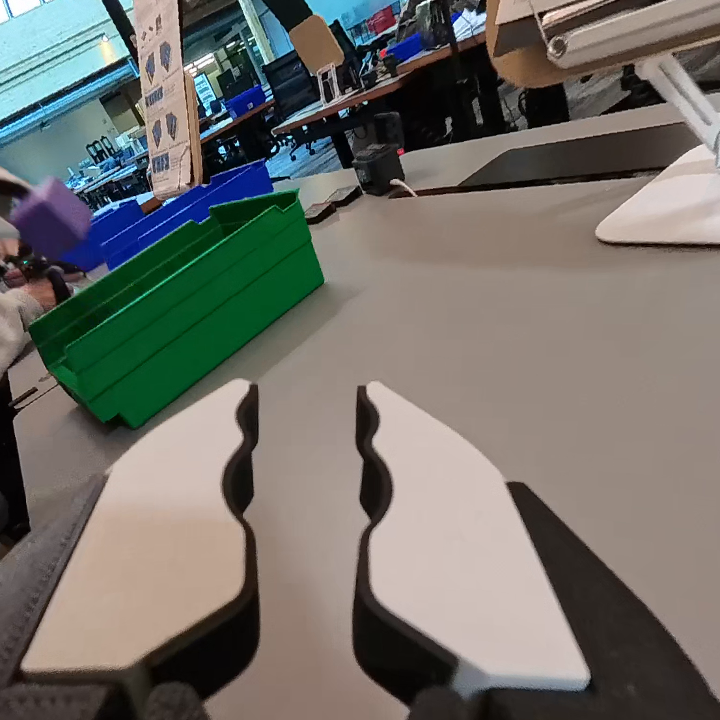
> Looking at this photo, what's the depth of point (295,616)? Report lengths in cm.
approx. 24.1 cm
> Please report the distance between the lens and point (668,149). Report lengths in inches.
approx. 20.8 in
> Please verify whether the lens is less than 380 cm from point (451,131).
yep
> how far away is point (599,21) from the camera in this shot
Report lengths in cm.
approx. 33.3 cm
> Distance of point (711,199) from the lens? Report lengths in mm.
approx. 416 mm
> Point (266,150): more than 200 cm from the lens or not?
yep
